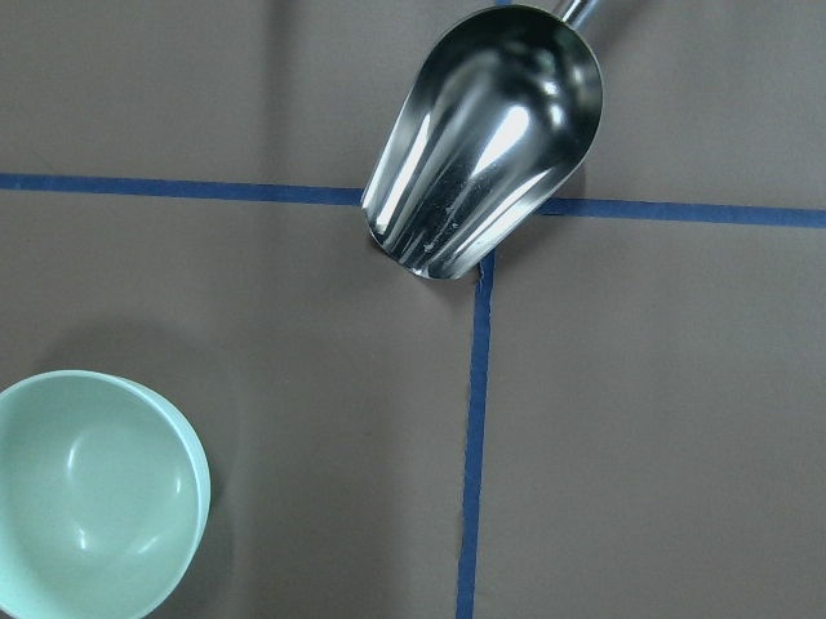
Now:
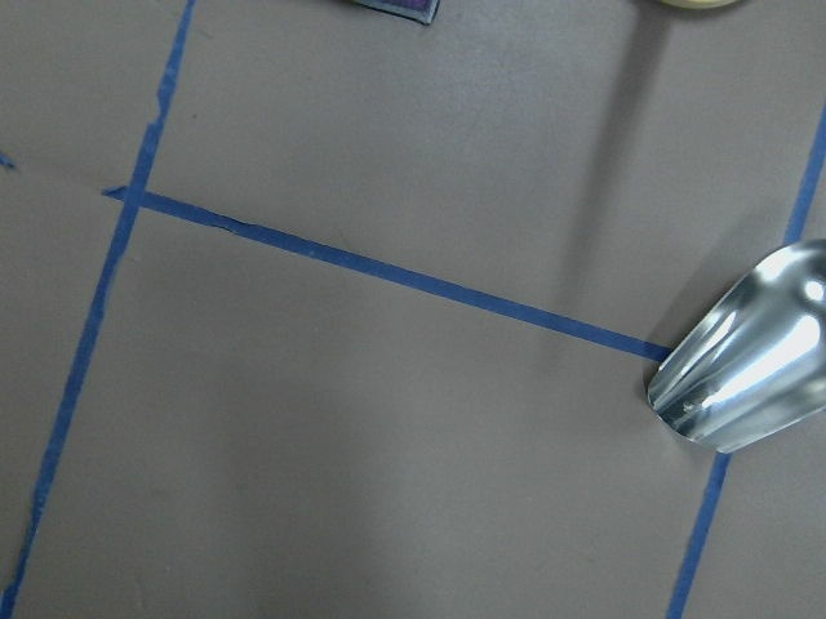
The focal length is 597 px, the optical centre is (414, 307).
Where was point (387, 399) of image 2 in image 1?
[122, 312]
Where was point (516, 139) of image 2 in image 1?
[188, 20]
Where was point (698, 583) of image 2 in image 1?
[491, 433]
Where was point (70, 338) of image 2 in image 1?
out of view
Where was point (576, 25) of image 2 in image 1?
out of view
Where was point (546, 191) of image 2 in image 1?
[230, 62]
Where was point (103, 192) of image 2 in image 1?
out of view
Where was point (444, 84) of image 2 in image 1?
out of view
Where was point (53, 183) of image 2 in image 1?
out of view
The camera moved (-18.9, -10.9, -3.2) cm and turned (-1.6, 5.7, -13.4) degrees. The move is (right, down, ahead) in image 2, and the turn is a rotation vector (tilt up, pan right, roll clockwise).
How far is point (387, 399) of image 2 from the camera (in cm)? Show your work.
Same point in image 1: (122, 312)
Lens distortion: small
With the camera's turn undone = (122, 312) rotated by (1.6, -5.7, 13.4) degrees = (54, 216)
Parallax in x = 54 - 387 = -333 px
Pixels from centre = 54 - 414 = -360 px
Depth = (focal length * move right - pixels from centre * move ahead) / parallax = (597 * (-18.9) - (-360) * (-3.2)) / (-333) = (-11283.3 - 1152) / (-333) = -12435.3 / (-333) = 37.3 cm
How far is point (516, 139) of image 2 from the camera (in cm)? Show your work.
Same point in image 1: (188, 20)
Lens distortion: small
With the camera's turn undone = (188, 20) rotated by (1.6, -5.7, 13.4) degrees = (194, -67)
Parallax in x = 194 - 516 = -322 px
Pixels from centre = 194 - 414 = -220 px
Depth = (focal length * move right - pixels from centre * move ahead) / parallax = (597 * (-18.9) - (-220) * (-3.2)) / (-322) = (-11283.3 - 704) / (-322) = -11987.3 / (-322) = 37.2 cm
